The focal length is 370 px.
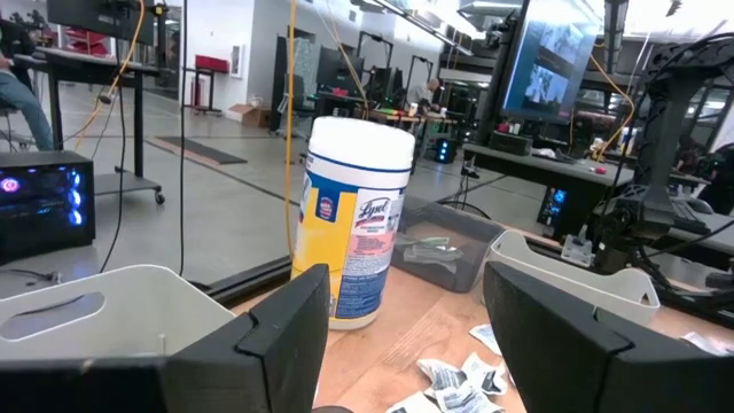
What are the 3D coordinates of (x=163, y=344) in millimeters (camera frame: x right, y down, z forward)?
(-176, 114, 313)

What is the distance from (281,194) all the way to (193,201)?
772mm

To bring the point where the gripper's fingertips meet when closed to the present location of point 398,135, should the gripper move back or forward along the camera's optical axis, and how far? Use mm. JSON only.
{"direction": "forward", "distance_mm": 236}

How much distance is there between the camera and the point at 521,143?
117.7 cm

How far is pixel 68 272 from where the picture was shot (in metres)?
1.75

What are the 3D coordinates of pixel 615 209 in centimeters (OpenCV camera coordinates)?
(41.5, -0.2, 62.4)

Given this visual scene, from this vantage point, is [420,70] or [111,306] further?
[420,70]

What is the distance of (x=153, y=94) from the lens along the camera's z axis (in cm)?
534.2

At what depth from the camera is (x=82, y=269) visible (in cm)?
180.2

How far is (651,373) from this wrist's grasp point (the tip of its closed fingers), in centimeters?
6.6

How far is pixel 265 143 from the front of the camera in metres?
5.23

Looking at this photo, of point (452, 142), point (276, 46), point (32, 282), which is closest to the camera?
point (32, 282)

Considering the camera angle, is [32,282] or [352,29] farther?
[352,29]

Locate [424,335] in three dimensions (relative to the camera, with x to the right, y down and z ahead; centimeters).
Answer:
(6.1, 14.1, 41.7)

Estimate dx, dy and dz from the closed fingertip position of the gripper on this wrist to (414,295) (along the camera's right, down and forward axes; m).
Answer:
(0.049, 0.095, 0.390)

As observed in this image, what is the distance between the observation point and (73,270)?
178.0 cm

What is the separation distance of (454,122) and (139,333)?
4.88 metres

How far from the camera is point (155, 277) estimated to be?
0.30 meters

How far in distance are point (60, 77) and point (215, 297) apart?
97.61 inches

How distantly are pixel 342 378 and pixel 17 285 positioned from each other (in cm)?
202.1

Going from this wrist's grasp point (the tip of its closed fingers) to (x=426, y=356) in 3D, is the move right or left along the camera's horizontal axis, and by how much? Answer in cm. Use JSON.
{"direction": "right", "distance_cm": 4.7}

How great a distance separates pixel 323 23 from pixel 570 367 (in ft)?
18.66

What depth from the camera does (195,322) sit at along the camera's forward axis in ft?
0.95

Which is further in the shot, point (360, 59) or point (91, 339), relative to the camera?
point (360, 59)

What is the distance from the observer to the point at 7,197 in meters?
1.75

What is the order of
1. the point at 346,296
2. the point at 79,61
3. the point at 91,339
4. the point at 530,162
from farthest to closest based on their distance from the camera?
the point at 79,61 → the point at 530,162 → the point at 346,296 → the point at 91,339

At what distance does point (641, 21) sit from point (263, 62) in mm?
4669
